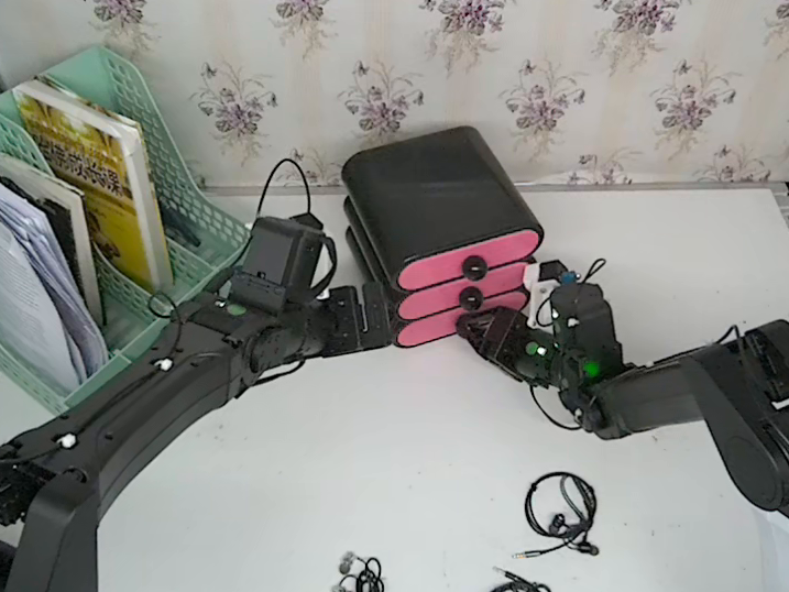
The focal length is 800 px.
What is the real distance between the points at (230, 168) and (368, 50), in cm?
29.7
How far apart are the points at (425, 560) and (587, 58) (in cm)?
69.4
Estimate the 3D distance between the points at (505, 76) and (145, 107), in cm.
49.0
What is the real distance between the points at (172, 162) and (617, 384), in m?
0.654
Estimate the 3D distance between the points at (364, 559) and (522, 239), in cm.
40.3
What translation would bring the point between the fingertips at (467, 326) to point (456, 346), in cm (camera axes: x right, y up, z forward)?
-1.3, -2.7, 1.2
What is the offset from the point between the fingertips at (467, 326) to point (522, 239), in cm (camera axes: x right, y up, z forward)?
5.9, 10.9, -7.7
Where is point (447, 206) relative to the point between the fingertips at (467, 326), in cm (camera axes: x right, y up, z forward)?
-2.8, 15.1, -3.9
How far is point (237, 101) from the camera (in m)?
1.157
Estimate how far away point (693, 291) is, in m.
1.113
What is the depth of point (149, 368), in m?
0.566
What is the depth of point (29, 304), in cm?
87.7
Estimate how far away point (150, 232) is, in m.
1.012
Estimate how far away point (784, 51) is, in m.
1.096
